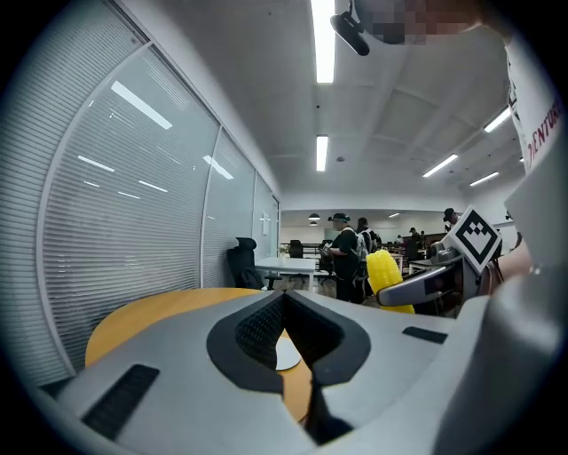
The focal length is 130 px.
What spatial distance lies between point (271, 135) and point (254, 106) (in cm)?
88.5

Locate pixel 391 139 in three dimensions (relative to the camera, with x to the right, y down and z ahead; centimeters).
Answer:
(293.4, -233.2, 266.0)

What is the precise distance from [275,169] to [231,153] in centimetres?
240.3

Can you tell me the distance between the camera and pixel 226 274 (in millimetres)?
1446

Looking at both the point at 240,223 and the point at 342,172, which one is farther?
the point at 342,172

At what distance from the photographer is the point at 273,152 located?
351.8cm

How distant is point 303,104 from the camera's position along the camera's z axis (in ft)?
6.905

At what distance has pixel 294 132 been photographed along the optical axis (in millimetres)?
2854

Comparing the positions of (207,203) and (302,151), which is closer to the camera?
(207,203)

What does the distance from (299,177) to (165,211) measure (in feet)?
13.798

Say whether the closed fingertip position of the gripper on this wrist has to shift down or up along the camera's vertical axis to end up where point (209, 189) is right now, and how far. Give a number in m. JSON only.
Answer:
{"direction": "up", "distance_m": 0.402}

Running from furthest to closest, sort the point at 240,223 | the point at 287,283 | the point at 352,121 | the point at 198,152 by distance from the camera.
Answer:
the point at 287,283, the point at 352,121, the point at 240,223, the point at 198,152

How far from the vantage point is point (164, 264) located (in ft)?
2.374

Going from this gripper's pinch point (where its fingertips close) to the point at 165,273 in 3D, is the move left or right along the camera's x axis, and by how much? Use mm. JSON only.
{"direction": "left", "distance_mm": 824}

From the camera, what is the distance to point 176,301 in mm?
601

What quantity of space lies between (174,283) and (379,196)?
5288 mm

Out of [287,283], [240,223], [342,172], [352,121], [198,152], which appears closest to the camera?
[198,152]

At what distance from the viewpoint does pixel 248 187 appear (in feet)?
6.867

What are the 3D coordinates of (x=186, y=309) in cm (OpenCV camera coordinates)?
(-50.3, 44.2, 54.0)

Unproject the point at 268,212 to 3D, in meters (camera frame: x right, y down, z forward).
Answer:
(-0.357, -0.294, 3.173)

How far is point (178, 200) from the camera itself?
85.5 cm

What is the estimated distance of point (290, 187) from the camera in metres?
4.446

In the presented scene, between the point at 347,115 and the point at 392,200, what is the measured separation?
3.185 m

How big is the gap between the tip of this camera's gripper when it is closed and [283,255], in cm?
190.9

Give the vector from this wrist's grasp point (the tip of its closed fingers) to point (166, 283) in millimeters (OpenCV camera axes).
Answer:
(-824, 358, 604)

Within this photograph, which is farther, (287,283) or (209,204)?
(287,283)

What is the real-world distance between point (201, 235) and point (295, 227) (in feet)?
15.661
